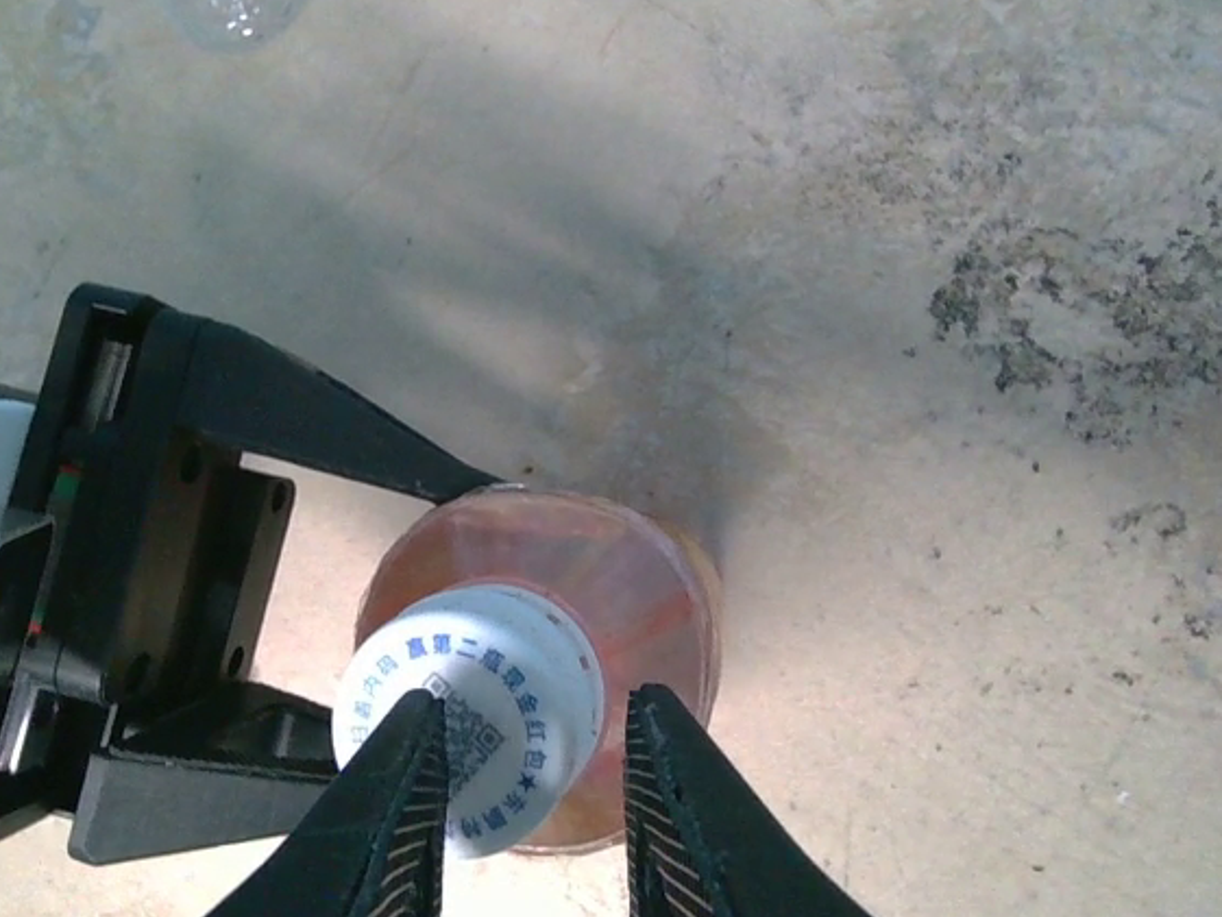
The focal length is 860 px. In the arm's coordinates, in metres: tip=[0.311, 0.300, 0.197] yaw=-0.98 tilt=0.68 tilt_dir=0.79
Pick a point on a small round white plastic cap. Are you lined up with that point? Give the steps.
Small round white plastic cap: at (471, 748)
Spot straight below the gripper: (548, 723)
Error right in the picture: about -0.009 m
Error up in the picture: about -0.003 m
Picture right, in the arm's axes = (cos(yaw), sin(yaw)) = (cos(-0.98), sin(-0.98)) = (0.557, -0.830)
Picture up, in the arm's axes = (-sin(yaw), cos(yaw)) = (0.830, 0.557)
Move = error right * picture right + error up * picture up = -0.009 * (0.557, -0.830) + (-0.003) * (0.830, 0.557) = (-0.008, 0.006) m
Goal = tip + move = (0.311, 0.300) + (-0.008, 0.006) = (0.303, 0.306) m
Length of the move = sqrt((-0.008)^2 + 0.006^2) = 0.010 m
Lined up (within 0.02 m)? 0.010 < 0.02, so yes
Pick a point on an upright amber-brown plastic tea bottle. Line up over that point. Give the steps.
Upright amber-brown plastic tea bottle: at (652, 578)
Spot straight below the gripper: (548, 723)
Error right in the picture: about 0.011 m
Error up in the picture: about 0.019 m
Picture right, in the arm's axes = (cos(yaw), sin(yaw)) = (cos(-0.98), sin(-0.98)) = (0.557, -0.830)
Picture up, in the arm's axes = (-sin(yaw), cos(yaw)) = (0.830, 0.557)
Move = error right * picture right + error up * picture up = 0.011 * (0.557, -0.830) + 0.019 * (0.830, 0.557) = (0.022, 0.001) m
Goal = tip + move = (0.311, 0.300) + (0.022, 0.001) = (0.333, 0.301) m
Length of the move = sqrt(0.022^2 + 0.001^2) = 0.022 m
Lined up before moving (within 0.02 m)? 0.022 >= 0.02, so no
